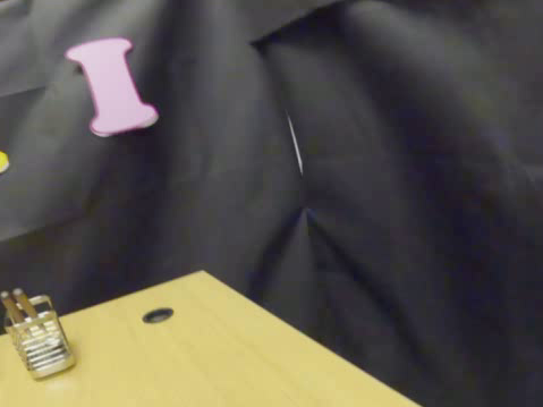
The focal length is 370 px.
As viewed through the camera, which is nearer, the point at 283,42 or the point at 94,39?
the point at 94,39

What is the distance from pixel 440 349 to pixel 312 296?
0.47 m

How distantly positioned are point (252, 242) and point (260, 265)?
0.08 m

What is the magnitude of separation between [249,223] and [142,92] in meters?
0.50

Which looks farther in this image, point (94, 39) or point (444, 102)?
point (94, 39)

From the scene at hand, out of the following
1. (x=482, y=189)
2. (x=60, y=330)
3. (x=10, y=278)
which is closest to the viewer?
(x=60, y=330)

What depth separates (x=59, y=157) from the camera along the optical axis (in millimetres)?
755

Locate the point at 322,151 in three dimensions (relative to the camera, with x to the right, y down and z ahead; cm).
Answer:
(13.6, -15.7, 93.8)

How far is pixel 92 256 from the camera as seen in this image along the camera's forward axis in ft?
2.61

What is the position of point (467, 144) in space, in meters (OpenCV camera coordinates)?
(0.370, -0.145, 0.599)

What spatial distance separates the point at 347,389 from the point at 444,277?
0.47 metres

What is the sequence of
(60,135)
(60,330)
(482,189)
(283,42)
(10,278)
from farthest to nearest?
(283,42) > (60,135) > (10,278) > (482,189) > (60,330)

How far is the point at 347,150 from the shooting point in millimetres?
863

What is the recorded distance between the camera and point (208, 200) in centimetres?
97.7

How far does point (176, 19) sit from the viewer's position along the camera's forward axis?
916mm

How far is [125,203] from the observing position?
0.85 metres

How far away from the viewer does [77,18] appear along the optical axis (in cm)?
76.7

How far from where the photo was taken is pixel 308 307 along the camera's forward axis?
3.566ft

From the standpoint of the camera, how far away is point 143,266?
87.2 cm

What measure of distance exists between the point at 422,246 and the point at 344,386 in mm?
487

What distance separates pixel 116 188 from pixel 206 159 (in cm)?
26.2

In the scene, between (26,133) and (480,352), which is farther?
(26,133)

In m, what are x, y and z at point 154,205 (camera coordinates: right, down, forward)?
(-0.291, 0.002, 0.892)
